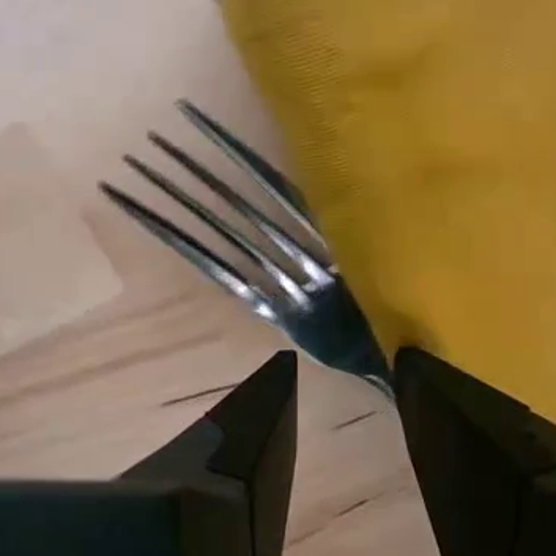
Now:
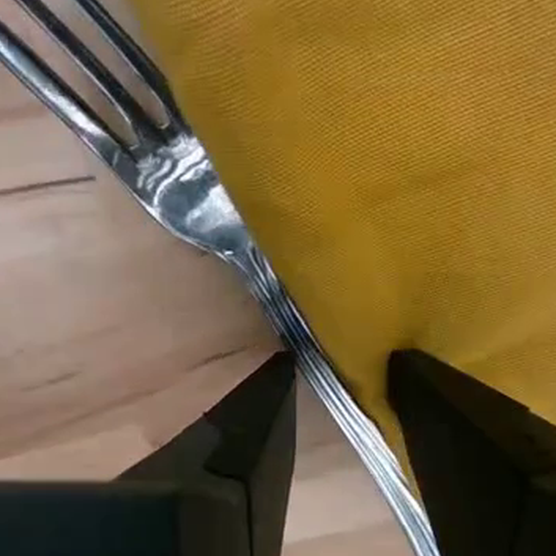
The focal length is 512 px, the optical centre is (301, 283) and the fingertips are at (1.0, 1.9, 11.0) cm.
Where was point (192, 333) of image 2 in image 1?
[344, 485]
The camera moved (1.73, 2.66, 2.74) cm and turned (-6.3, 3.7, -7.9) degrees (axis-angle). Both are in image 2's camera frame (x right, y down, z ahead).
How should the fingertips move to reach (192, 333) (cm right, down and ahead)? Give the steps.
In image 1: (344, 485)
Lens distortion: small
Corrected for the turn = (344, 485) rotated by (6.3, -3.7, 7.9) degrees = (287, 424)
Parallax in x = 287 - 192 = 95 px
Pixels from centre = 287 - 301 = -14 px
Depth = (focal length * move right - pixels from centre * move ahead) / parallax = (512 * 1.73 - (-14) * 2.74) / 95 = (885.76 - (-38.36)) / 95 = 924.12 / 95 = 9.7 cm
Right of the camera = (x - centre x) * depth / focal length = (192 - 301) * 9.7 / 512 = -2.1 cm
Down from the camera = (y - centre y) * depth / focal length = (333 - 283) * 9.7 / 512 = 0.9 cm
Offset = (right, down, depth) - fingertips = (-2.1, 0.9, 9.7) - (1.0, 1.9, 11.0) = (-3.1, -1.0, -1.3) cm
If I closed now, would that point be between the fingertips? maybe
